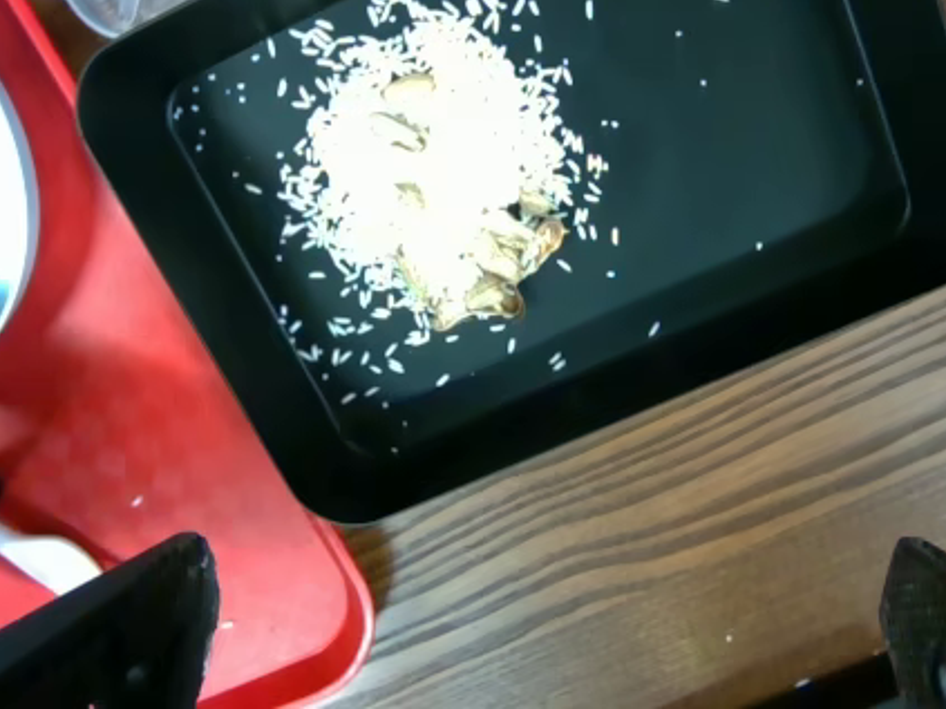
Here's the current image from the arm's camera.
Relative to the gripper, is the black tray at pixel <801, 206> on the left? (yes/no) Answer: No
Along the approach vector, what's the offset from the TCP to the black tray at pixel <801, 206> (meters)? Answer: That'd be 0.198m.
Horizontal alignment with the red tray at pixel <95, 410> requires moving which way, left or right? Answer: I'm going with left.
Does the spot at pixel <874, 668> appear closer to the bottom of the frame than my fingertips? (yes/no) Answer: Yes.
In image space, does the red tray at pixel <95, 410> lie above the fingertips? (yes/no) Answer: Yes.
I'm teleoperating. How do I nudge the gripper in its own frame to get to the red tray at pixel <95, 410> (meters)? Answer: It's 0.189m left, 0.093m down and 0.180m forward.
